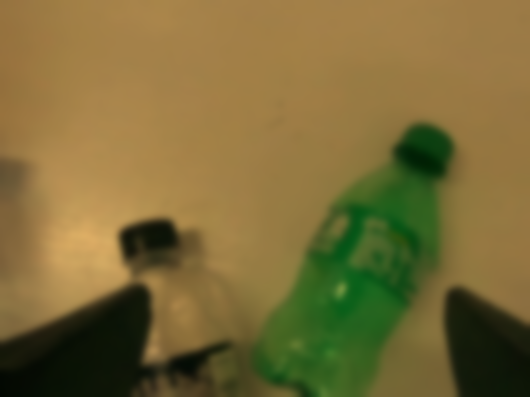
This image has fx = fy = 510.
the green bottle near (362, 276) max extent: 16 centimeters.
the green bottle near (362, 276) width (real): 6 centimeters.
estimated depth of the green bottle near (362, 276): 24 centimeters.
